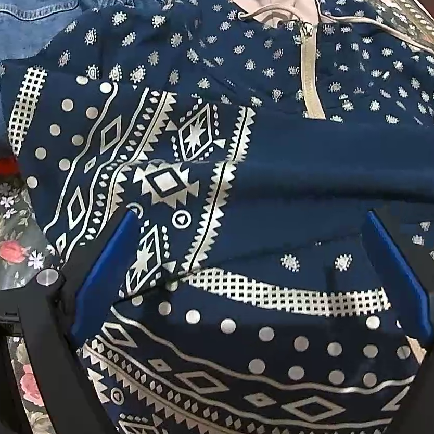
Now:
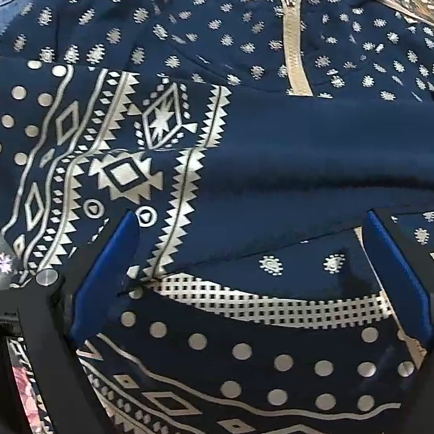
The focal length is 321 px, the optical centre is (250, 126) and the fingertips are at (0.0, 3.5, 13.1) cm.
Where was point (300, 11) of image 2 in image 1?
[315, 41]
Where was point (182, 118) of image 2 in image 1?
[213, 134]
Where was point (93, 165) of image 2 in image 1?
[137, 173]
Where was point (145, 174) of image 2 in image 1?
[184, 182]
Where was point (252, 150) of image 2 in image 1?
[275, 164]
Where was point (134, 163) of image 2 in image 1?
[174, 172]
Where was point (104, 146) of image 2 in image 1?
[143, 156]
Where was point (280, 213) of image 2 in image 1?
[297, 219]
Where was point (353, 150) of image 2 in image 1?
[361, 166]
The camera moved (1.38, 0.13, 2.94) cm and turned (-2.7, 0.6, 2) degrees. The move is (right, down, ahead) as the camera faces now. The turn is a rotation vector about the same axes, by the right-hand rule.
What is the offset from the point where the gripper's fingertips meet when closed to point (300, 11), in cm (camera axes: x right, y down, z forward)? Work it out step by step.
Match in image 1: (315, 41)
Lens distortion: too large to triangulate
Estimated depth ≈ 25.7 cm
Right of the camera ≈ 4.2 cm
Down from the camera ≈ -9.7 cm
Offset = (right, down, depth) − fingertips = (4.2, -9.7, 25.7) − (0.0, 3.5, 13.1) = (4.2, -13.2, 12.6) cm
Would the fingertips close on that exact spot? no
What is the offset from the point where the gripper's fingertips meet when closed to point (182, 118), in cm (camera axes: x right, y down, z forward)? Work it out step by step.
Match in image 1: (213, 134)
Lens distortion: small
Corrected for the turn = (213, 134) rotated by (2.7, -0.6, -2) degrees = (210, 120)
Parallax in x = 210 − 182 = 28 px
Pixels from centre = 210 − 250 = -40 px
Depth = (focal length × move right − pixels from centre × move ahead) / parallax = (321 × 1.38 − (-40) × 2.94) / 28 = (442.98 − (-117.6)) / 28 = 560.58 / 28 = 20.0 cm
Right of the camera = (x − centre x) × depth / focal length = (182 − 250) × 20.0 / 321 = -4.2 cm
Down from the camera = (y − centre y) × depth / focal length = (118 − 126) × 20.0 / 321 = -0.5 cm
Offset = (right, down, depth) − fingertips = (-4.2, -0.5, 20.0) − (0.0, 3.5, 13.1) = (-4.2, -4.0, 6.9) cm
Would the fingertips close on that exact spot? no
